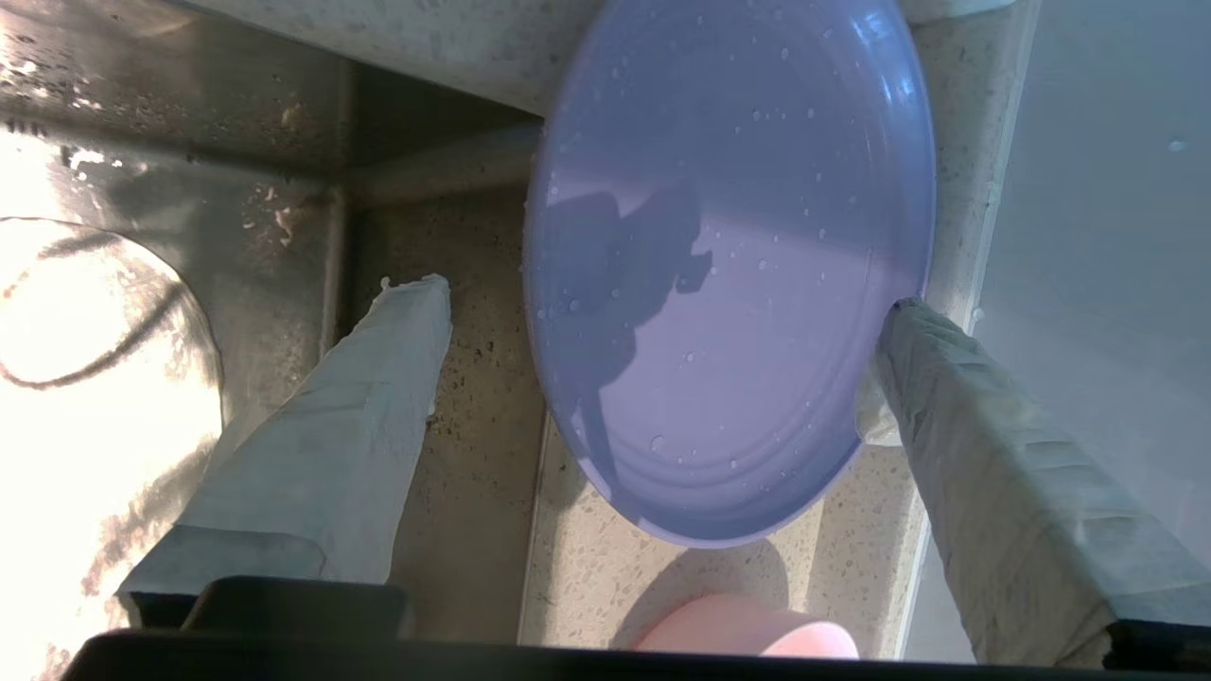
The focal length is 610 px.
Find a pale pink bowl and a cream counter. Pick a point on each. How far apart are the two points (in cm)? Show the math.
Pale pink bowl: pixel (747, 636), depth: about 21.7 cm
Cream counter: pixel (586, 577), depth: about 21.3 cm
Difference across the image: about 6.2 cm
Depth difference = 21.7 - 21.3 = 0.4 cm
Total distance = sqrt(difference across the image^2 + depth difference^2) = sqrt(6.2^2 + 0.4^2) = 6.2 cm
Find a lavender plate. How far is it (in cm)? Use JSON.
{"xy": [729, 284], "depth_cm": 21.6}
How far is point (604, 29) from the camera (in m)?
0.153
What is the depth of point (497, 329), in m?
0.234
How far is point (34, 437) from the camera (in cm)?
28.5
